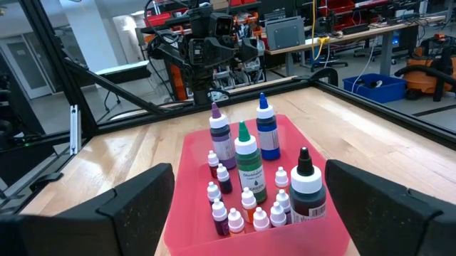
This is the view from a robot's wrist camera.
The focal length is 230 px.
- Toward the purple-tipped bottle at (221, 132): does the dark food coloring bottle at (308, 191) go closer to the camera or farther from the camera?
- farther
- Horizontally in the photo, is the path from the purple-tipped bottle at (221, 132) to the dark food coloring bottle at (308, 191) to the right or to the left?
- right
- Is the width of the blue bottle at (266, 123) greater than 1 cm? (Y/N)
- Y
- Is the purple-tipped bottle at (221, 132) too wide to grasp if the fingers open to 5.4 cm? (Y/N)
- N
